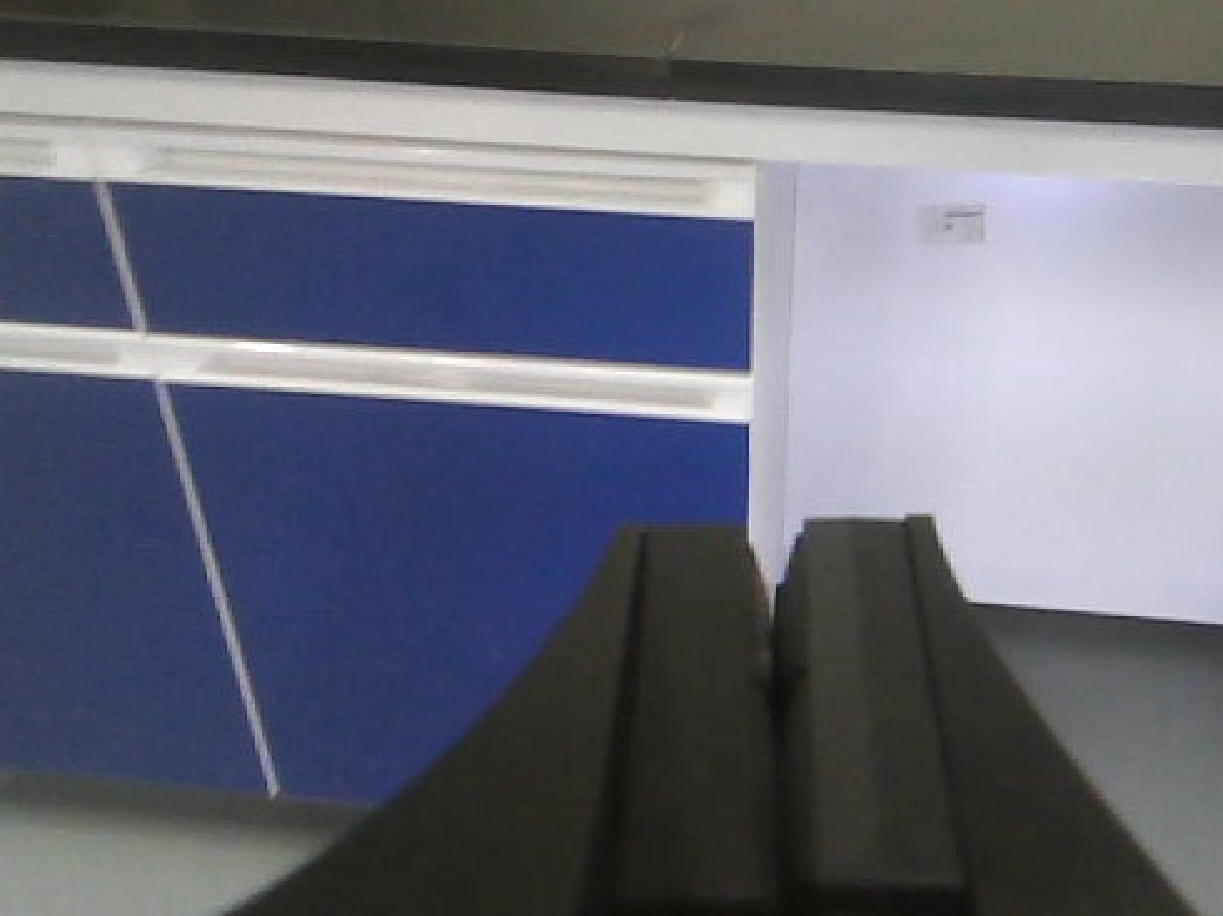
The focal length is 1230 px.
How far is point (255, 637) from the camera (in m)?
0.94
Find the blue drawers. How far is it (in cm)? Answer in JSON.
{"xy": [425, 270], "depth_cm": 75.4}
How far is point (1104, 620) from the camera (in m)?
1.26
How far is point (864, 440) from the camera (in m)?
1.19
